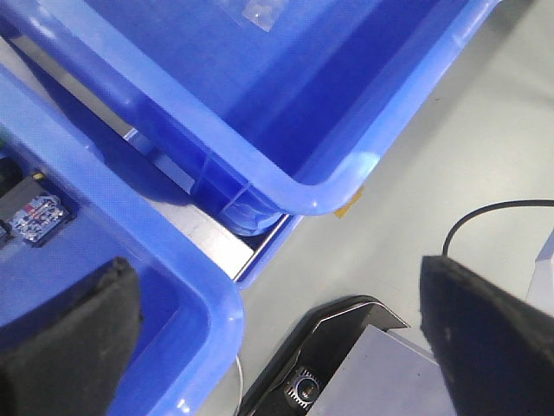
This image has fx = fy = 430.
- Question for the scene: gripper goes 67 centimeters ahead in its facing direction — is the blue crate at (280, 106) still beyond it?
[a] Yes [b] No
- b
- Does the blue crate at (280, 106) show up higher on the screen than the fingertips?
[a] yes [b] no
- a
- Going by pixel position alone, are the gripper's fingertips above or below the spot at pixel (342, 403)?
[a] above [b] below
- a
